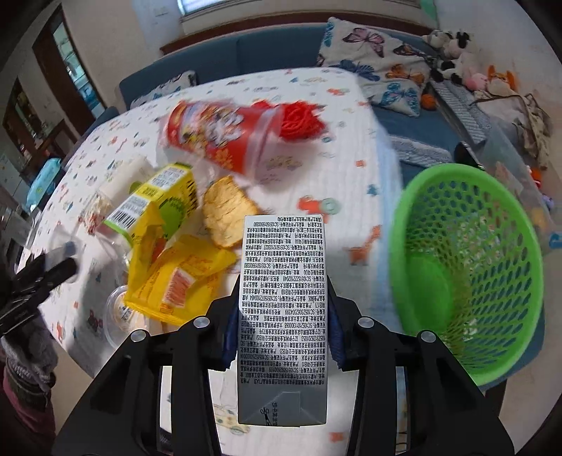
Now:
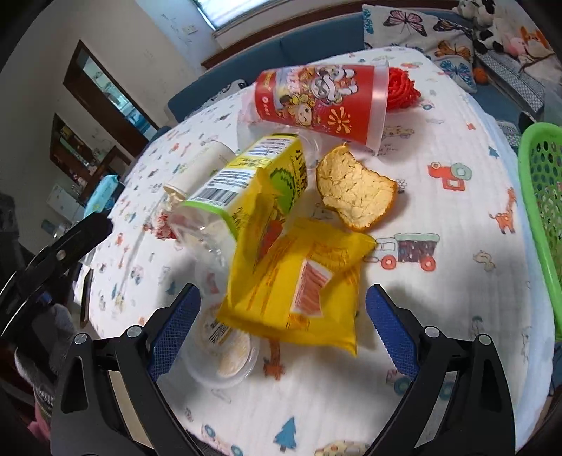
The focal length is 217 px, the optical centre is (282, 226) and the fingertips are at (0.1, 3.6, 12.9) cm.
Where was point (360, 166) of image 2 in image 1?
[241, 194]
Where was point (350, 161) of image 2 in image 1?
[233, 189]
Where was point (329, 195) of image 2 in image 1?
[211, 217]
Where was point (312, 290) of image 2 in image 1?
[179, 289]
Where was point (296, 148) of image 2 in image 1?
[187, 179]
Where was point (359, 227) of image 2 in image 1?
[225, 246]
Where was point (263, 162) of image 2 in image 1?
[157, 193]
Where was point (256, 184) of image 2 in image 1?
[147, 214]
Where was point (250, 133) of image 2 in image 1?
[164, 155]
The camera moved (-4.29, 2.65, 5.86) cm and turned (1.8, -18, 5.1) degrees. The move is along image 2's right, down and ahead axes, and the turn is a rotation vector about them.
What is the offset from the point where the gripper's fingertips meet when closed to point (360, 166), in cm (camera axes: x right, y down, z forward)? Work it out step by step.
Match in image 1: (241, 194)
Lens distortion: too large to triangulate
Estimated depth ~ 17.9 cm
Right of the camera ~ 6.9 cm
Down from the camera ~ -5.3 cm
Offset = (right, down, depth) - fingertips = (6.9, -5.3, 17.9) - (0.1, 3.6, 12.9) = (6.8, -8.9, 5.0) cm
Between the fingers? no
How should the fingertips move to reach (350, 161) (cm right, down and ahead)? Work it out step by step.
Match in image 1: (233, 189)
Lens distortion: too large to triangulate
Estimated depth ~ 18.2 cm
Right of the camera ~ 6.1 cm
Down from the camera ~ -5.9 cm
Offset = (right, down, depth) - fingertips = (6.1, -5.9, 18.2) - (0.1, 3.6, 12.9) = (6.0, -9.5, 5.3) cm
Between the fingers? no
